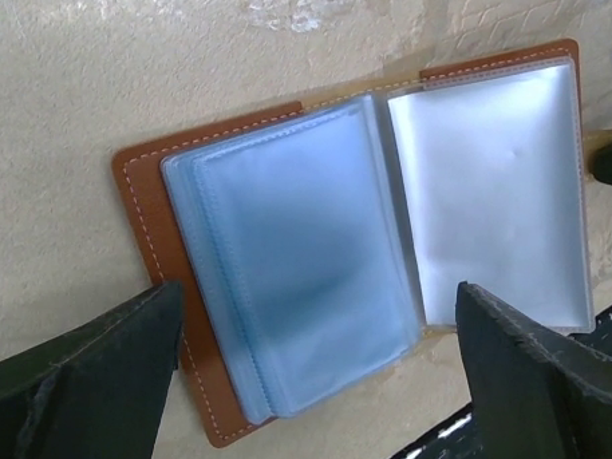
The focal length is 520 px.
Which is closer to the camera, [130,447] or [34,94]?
[130,447]

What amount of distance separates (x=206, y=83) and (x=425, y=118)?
0.227 feet

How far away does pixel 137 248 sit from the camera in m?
0.157

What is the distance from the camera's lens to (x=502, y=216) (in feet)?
0.558

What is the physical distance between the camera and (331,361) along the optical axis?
17.9 cm

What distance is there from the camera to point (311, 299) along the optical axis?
0.169 m

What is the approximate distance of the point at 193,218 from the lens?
15.2 cm

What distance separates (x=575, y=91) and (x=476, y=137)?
33 millimetres

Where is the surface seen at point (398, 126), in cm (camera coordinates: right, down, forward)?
(3.1, -3.4, 16.9)

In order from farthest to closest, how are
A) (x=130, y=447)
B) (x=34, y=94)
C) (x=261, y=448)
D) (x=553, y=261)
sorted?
(x=261, y=448), (x=553, y=261), (x=34, y=94), (x=130, y=447)

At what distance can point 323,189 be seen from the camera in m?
0.161

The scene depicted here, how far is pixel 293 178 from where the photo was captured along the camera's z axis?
15.6 cm

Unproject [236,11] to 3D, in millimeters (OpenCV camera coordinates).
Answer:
(-20, -63, 150)

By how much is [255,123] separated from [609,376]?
4.55 inches

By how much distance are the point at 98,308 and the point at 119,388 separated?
0.180 ft

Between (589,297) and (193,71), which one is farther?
(589,297)

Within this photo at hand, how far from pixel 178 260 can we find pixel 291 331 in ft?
0.137

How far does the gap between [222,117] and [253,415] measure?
9.6 centimetres

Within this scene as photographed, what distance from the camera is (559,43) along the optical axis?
19.7 centimetres

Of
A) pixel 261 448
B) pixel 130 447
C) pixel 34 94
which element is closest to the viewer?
pixel 130 447

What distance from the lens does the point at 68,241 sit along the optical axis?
150 mm

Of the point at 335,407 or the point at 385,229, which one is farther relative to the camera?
the point at 335,407

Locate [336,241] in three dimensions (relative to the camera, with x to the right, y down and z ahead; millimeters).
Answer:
(10, 4, 168)
